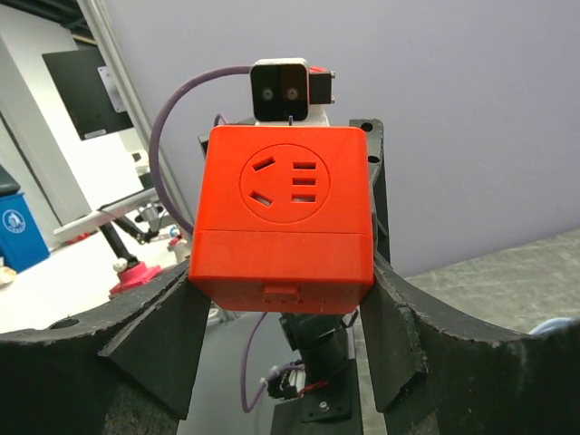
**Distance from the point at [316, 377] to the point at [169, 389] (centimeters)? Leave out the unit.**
47.6

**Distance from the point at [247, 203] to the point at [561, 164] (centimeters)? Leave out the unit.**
82.1

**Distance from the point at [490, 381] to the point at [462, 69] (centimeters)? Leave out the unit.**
76.3

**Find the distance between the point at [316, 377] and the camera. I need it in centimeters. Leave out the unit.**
53.2

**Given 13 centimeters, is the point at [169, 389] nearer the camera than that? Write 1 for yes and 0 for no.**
1

